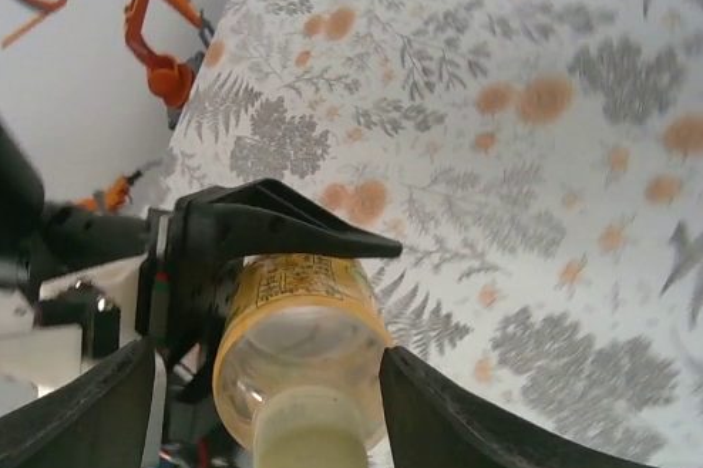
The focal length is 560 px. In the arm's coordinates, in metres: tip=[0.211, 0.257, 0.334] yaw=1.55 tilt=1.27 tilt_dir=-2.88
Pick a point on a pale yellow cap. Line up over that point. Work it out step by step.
Pale yellow cap: pixel (309, 464)
Where the gripper would land: (337, 367)
Gap right in the image ~ 0.011 m, ignoring height (the point only appears left of the landing spot because of the viewpoint)
Gap up in the image ~ -0.028 m
Image right, in the arm's axes = (cos(yaw), sin(yaw)) = (cos(1.55), sin(1.55)) = (0.021, 1.000)
Image up, in the arm's axes = (-sin(yaw), cos(yaw)) = (-1.000, 0.021)
Move = gap right * image right + gap up * image up = 0.011 * (0.021, 1.000) + (-0.028) * (-1.000, 0.021) = (0.028, 0.010) m
New position = tip + move = (0.211, 0.257) + (0.028, 0.010) = (0.239, 0.267) m
Length of the move = sqrt(0.028**2 + 0.010**2) = 0.030 m
Lined up before the move (within 0.02 m)? 0.030 >= 0.02, so no
